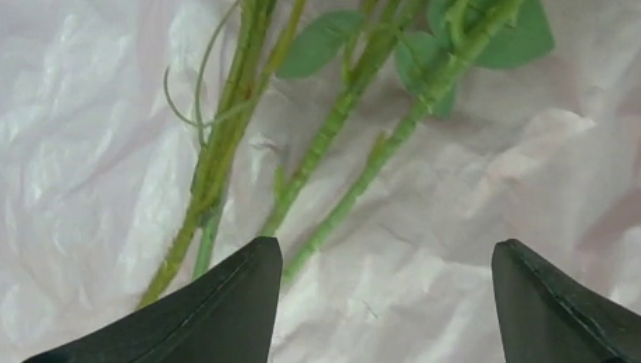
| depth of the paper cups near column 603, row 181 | Paper cups not visible. |
| stems (x, y) | column 245, row 45 |
| viewer distance to the surface at column 289, row 245 | 242 mm. |
| the surface at column 456, row 214 camera depth | 221 mm. |
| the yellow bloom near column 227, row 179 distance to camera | No yellow bloom visible. |
